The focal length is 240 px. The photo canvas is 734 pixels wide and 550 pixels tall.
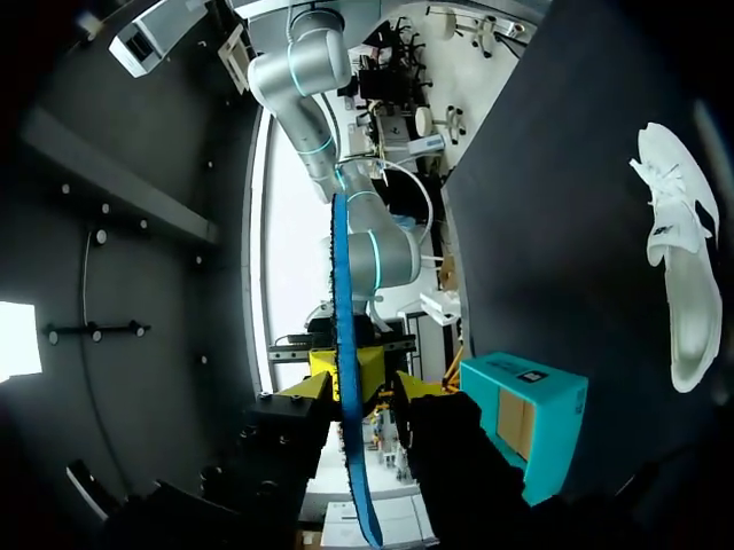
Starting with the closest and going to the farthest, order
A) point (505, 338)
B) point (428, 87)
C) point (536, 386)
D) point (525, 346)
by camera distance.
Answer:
point (536, 386) < point (525, 346) < point (505, 338) < point (428, 87)

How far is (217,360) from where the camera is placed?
2.723 meters

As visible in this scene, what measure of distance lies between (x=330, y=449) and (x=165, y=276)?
321.4 centimetres

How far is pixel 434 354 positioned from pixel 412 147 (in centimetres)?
269.5

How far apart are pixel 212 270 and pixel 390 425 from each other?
322.8cm

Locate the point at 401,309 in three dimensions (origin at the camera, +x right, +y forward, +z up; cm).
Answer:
(48.1, 311.6, -37.8)

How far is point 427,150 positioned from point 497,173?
2480 millimetres

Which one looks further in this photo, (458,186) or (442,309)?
(442,309)

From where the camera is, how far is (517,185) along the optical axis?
462mm

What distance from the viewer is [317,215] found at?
10.693ft

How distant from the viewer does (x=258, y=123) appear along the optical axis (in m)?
3.128

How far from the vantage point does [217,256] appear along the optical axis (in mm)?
2853

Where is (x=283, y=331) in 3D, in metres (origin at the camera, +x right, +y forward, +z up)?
(-1.093, 3.094, -0.686)

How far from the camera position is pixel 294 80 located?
29.1 centimetres

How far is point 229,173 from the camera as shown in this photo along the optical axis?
2.984 m

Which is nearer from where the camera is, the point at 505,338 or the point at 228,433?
the point at 505,338

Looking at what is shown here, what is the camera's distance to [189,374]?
217.2 centimetres

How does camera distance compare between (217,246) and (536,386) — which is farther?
(217,246)

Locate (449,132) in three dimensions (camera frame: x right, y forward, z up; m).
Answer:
(0.906, 2.147, 1.605)

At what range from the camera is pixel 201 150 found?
258.8 centimetres

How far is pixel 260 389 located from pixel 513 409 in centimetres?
295.4

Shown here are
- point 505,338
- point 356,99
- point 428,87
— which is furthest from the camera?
point 356,99

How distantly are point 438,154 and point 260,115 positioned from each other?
2.997 metres
